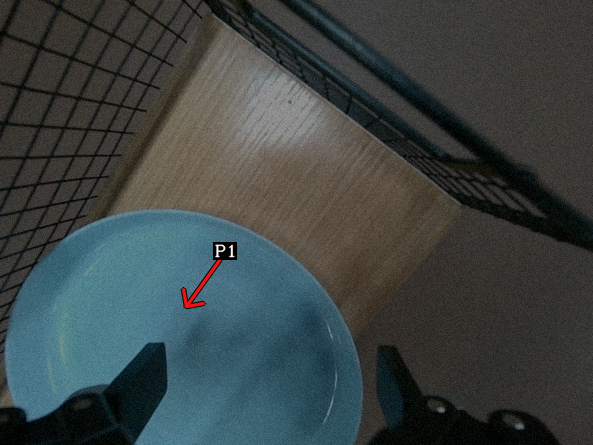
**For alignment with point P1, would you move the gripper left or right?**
Left.

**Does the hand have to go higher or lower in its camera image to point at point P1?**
Up.

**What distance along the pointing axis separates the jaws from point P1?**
1.8 centimeters.

